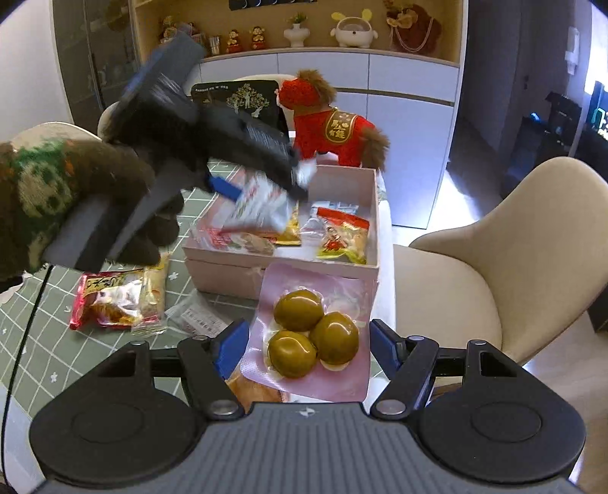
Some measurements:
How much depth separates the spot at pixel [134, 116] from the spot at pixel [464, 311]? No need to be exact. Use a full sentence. The camera's distance to the spot at pixel [464, 311] is greater than its distance to the spot at pixel [134, 116] by 0.52 meters.
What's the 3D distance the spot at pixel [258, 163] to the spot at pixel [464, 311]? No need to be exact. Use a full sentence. The spot at pixel [258, 163] and the spot at pixel [464, 311] are 0.68 meters apart.
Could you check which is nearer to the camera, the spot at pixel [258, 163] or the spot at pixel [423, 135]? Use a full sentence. Depth-wise, of the spot at pixel [258, 163] and the spot at pixel [423, 135], the nearer is the spot at pixel [258, 163].
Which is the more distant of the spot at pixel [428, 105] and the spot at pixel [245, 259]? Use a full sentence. Seen from the camera, of the spot at pixel [428, 105] and the spot at pixel [245, 259] the further one is the spot at pixel [428, 105].
